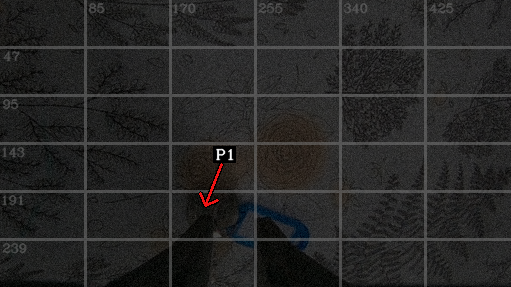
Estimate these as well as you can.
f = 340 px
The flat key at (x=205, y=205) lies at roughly 16 cm from the camera.
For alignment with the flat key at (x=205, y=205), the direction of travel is left.
